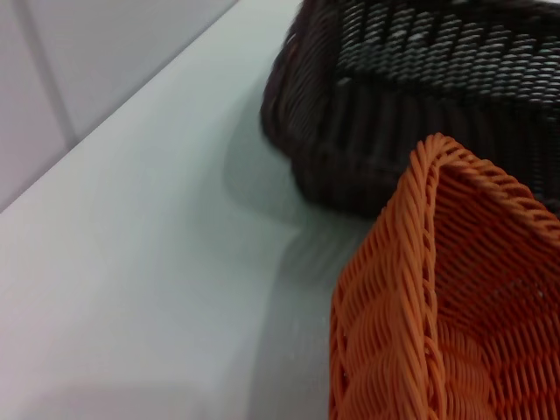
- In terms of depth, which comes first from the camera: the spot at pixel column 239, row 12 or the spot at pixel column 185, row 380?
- the spot at pixel column 185, row 380
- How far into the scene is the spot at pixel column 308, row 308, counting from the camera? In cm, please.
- 38.4 cm
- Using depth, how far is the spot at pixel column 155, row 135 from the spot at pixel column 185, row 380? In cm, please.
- 21.9 cm
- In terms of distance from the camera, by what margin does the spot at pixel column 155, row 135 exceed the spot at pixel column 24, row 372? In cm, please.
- 12.0 cm
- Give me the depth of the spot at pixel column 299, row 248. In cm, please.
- 41.3 cm
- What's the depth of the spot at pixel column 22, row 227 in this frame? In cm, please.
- 41.5 cm
